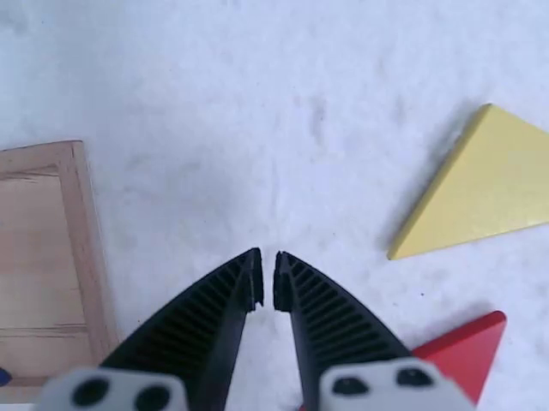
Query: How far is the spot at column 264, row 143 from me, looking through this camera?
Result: Roughly 16.0 cm.
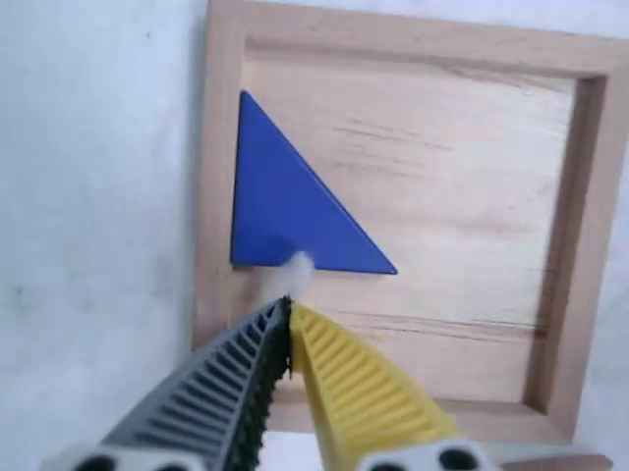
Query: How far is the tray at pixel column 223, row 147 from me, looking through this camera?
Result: Roughly 13.0 cm.
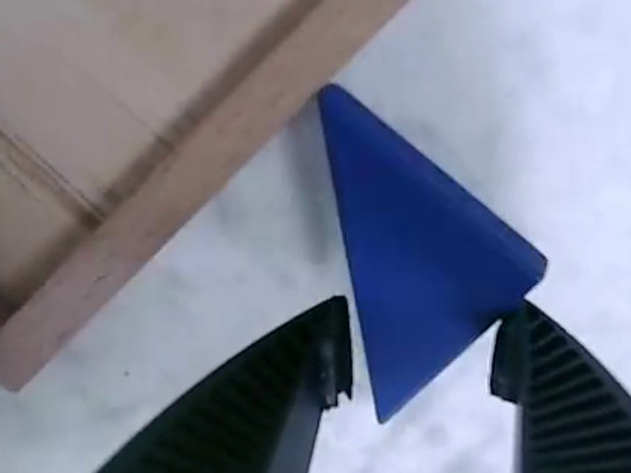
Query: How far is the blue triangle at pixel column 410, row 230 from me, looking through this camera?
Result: Roughly 11.2 cm.
